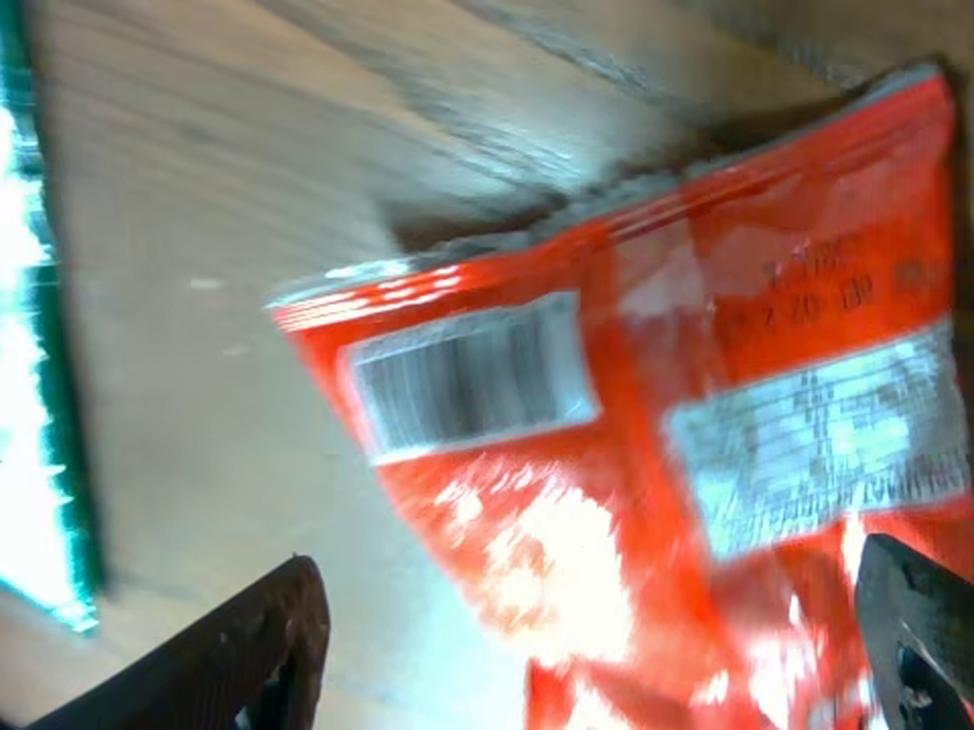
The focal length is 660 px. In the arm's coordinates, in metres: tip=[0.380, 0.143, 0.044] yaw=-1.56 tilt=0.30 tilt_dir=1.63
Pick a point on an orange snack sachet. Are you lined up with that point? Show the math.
Orange snack sachet: at (646, 394)
Going straight down, the gripper lands at: (627, 473)
Gap right in the image ≈ 0.002 m
Gap up in the image ≈ 0.017 m
Image right, in the arm's axes = (cos(yaw), sin(yaw)) = (cos(-1.56), sin(-1.56)) = (0.011, -1.000)
Image up, in the arm's axes = (-sin(yaw), cos(yaw)) = (1.000, 0.011)
Move = gap right × image right + gap up × image up = 0.002 × (0.011, -1.000) + 0.017 × (1.000, 0.011) = (0.017, -0.002) m
New position = tip + move = (0.380, 0.143) + (0.017, -0.002) = (0.397, 0.141) m
Distance to move = √(0.017² + (-0.002)²) = 0.017 m
Lined up (within 0.02 m)? 0.017 < 0.02, so yes
